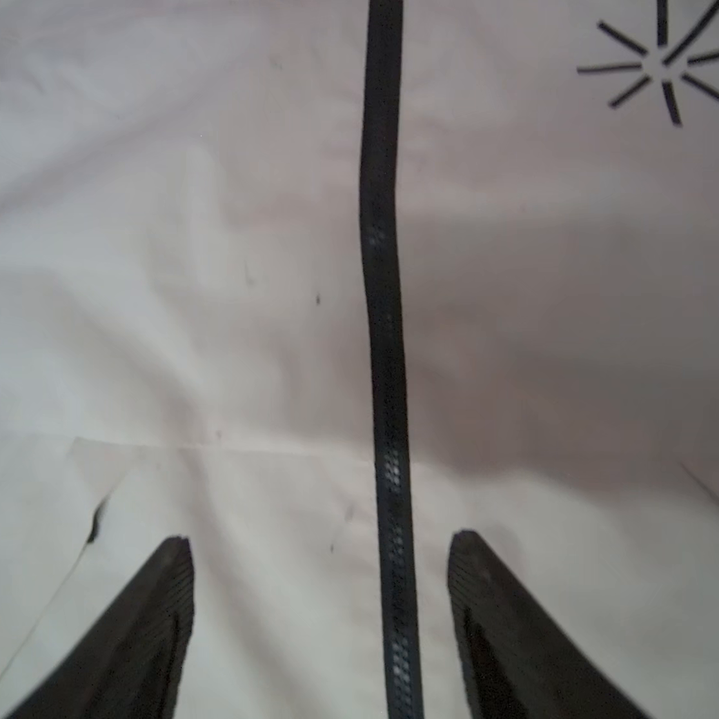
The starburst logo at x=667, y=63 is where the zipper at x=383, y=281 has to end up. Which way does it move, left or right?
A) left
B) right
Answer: B
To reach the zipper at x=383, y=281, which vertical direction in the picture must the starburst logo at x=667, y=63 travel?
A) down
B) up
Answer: A
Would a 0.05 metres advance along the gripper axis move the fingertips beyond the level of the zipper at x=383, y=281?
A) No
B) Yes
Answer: A
